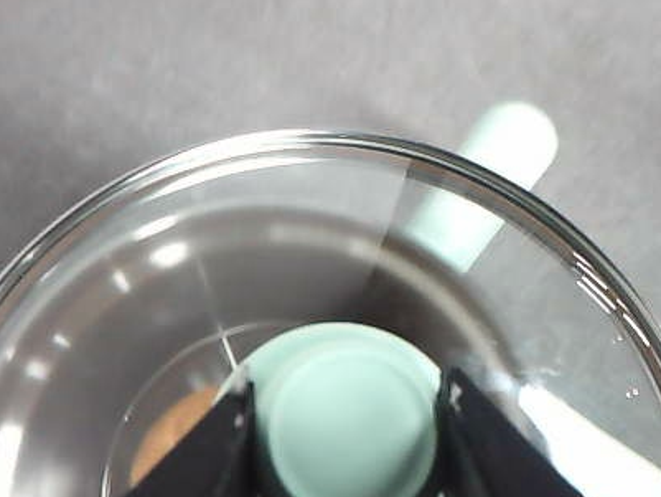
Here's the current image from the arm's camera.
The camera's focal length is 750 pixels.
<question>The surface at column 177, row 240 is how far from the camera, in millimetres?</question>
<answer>172</answer>
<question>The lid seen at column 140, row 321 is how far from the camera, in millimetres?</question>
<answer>174</answer>
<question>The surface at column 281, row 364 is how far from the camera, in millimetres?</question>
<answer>116</answer>
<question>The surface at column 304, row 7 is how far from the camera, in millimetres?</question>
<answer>438</answer>
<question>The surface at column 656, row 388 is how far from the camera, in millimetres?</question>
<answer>160</answer>
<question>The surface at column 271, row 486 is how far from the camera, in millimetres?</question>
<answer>107</answer>
